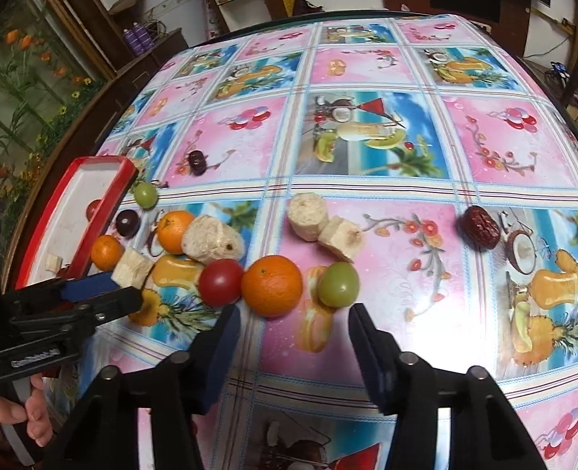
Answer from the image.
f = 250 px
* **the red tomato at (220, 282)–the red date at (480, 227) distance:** 16.3 cm.
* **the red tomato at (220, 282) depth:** 14.1 cm.
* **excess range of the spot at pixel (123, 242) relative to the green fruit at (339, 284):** 9.3 cm.
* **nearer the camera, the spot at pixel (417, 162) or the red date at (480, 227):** The red date at (480, 227).
